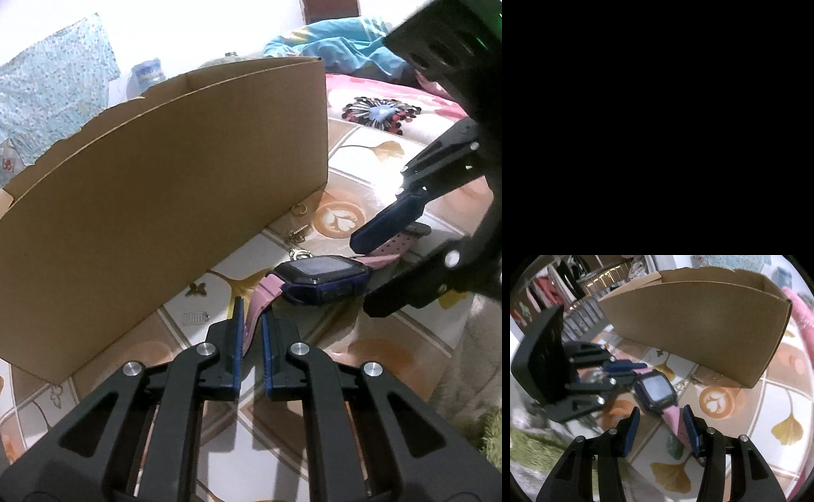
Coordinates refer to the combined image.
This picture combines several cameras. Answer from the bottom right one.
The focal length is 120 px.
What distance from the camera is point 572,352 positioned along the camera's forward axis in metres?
0.137

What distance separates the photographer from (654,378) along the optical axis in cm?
14.4

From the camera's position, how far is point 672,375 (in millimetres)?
168

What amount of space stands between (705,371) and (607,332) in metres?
0.324

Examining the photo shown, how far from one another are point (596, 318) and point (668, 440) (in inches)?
105.43

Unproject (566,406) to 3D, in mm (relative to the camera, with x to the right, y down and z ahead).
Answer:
(-111, 30, 104)

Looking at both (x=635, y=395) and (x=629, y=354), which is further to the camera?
(x=629, y=354)

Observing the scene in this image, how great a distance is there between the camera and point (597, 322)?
6.612 feet

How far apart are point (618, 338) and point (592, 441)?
26.9 centimetres

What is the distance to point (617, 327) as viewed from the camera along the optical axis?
23.5 cm

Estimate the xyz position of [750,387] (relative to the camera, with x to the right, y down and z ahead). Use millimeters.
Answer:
(114, 8, 116)

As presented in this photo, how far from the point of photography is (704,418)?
0.401ft

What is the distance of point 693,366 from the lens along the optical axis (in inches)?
6.49

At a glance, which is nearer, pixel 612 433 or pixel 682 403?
pixel 612 433

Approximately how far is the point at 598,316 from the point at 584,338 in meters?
0.598

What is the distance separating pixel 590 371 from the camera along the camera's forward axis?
245mm

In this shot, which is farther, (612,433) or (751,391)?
(751,391)
